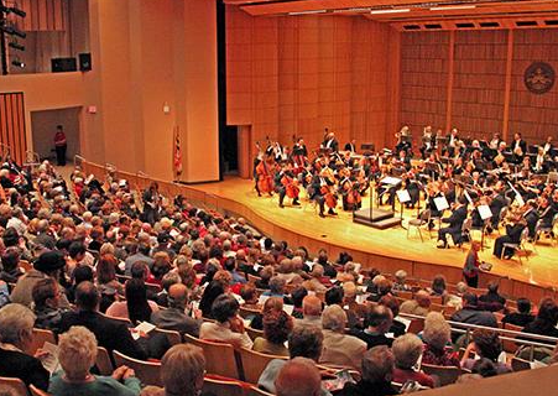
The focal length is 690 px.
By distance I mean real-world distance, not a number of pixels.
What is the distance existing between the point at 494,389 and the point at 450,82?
17.4 m

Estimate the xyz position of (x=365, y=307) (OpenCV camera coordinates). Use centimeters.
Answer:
(60, 77, 497)

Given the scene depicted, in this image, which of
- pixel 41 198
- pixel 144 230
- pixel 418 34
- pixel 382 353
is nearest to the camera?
pixel 382 353

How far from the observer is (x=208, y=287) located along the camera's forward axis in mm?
4543

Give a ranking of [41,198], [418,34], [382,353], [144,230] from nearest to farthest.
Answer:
[382,353] < [144,230] < [41,198] < [418,34]

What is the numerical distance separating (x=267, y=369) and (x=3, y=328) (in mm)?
1111

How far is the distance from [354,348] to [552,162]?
10.7 m

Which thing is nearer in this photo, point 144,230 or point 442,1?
point 144,230

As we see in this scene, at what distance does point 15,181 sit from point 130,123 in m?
6.40

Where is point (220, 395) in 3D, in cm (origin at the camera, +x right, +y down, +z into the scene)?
(-25, 85, 301)

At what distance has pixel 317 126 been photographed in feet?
57.9

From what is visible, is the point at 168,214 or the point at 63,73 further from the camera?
the point at 63,73

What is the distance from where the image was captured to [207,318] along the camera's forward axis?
4343mm

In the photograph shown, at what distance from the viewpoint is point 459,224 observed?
10.4 m

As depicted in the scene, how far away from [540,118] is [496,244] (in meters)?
7.09

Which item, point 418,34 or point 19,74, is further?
point 418,34

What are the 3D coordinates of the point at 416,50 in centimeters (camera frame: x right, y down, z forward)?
(359, -389, 1843)

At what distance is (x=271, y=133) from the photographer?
54.8 ft

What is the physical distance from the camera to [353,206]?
12.6m

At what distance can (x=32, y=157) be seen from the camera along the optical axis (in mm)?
14419

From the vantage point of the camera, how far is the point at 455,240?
10415 mm

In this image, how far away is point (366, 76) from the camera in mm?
18534

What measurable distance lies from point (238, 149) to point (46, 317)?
13570 mm
